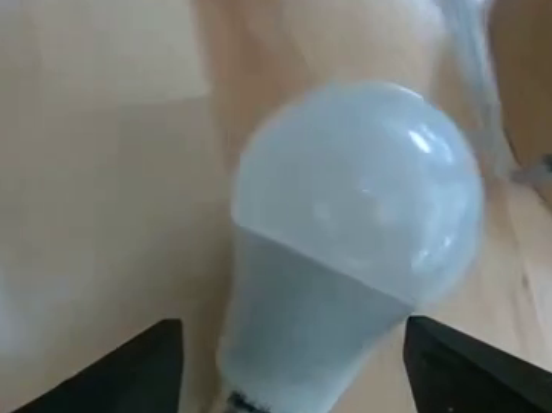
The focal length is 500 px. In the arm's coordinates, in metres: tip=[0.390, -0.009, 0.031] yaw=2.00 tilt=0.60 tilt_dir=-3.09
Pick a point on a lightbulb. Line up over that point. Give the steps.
Lightbulb: at (349, 234)
Going straight down, the gripper lands at: (303, 337)
Gap right in the picture ≈ 0.006 m
Gap up in the picture ≈ 0.021 m
Picture right, in the arm's axes = (cos(yaw), sin(yaw)) = (cos(2.00), sin(2.00)) = (-0.416, 0.909)
Picture up, in the arm's axes = (-sin(yaw), cos(yaw)) = (-0.909, -0.416)
Move = gap right · picture right + gap up · picture up = 0.006 · (-0.416, 0.909) + 0.021 · (-0.909, -0.416) = (-0.022, -0.003) m
Goal = tip + move = (0.390, -0.009) + (-0.022, -0.003) = (0.368, -0.012) m
Distance to move = √((-0.022)² + (-0.003)²) = 0.022 m
Lined up before the move (within 0.02 m)? 0.022 ≥ 0.02, so no
